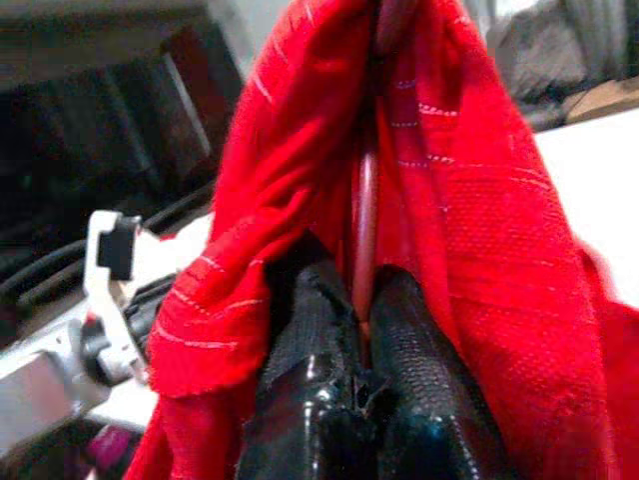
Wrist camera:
1. Say which is nearer to the lens: pixel 367,133 or pixel 326,309. Return JSON.
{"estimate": "pixel 326,309"}
2. Check: pixel 266,370 nearer than 10 cm to camera? Return JSON.
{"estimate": true}
3. Estimate the camera's range to pixel 417,89. Report lengths in cm. Return JSON.
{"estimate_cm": 7.9}
4. I'd like the distance from the camera to pixel 533,200. Report lengths in cm. Return JSON.
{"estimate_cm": 7.3}
5. distance camera pixel 260,306
Report lengths in cm. Return JSON.
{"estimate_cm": 6.8}
6. Give the depth of pixel 542,267 relative to the camera. Report lengths in cm. Return JSON.
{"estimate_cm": 7.1}
